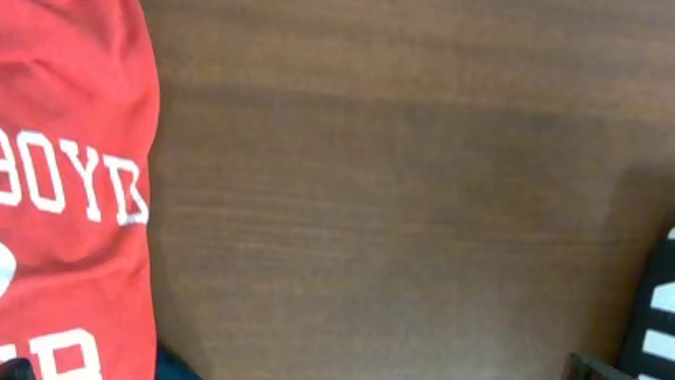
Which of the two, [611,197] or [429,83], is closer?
[429,83]

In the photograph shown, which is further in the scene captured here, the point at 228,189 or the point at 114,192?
the point at 228,189

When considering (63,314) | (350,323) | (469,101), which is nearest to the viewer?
(63,314)

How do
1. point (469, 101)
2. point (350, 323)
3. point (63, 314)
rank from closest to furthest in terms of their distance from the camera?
point (63, 314)
point (350, 323)
point (469, 101)

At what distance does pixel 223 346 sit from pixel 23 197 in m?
0.14

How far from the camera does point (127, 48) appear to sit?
0.29 metres

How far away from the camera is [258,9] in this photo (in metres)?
0.34

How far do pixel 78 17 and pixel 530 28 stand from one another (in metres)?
0.29

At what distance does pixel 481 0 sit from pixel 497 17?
0.053ft

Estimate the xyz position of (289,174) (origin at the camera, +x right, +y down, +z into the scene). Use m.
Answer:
(-0.030, -0.010, 0.336)

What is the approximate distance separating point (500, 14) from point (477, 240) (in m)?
0.16

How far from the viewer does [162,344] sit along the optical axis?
0.31 meters

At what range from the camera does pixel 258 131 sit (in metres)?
0.33

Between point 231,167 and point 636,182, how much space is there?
29.0cm

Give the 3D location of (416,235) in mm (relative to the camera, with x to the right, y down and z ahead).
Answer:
(51, 30, 355)

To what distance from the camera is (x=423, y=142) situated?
360 mm

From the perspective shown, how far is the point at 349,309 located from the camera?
342mm

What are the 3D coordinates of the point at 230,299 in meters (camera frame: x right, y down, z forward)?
(-0.066, 0.067, 0.323)

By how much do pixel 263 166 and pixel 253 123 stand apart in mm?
27

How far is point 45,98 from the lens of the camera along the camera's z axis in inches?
10.67

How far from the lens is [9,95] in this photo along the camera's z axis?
0.872 ft

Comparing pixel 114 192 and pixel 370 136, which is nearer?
pixel 114 192

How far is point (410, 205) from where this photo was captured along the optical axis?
0.35 meters
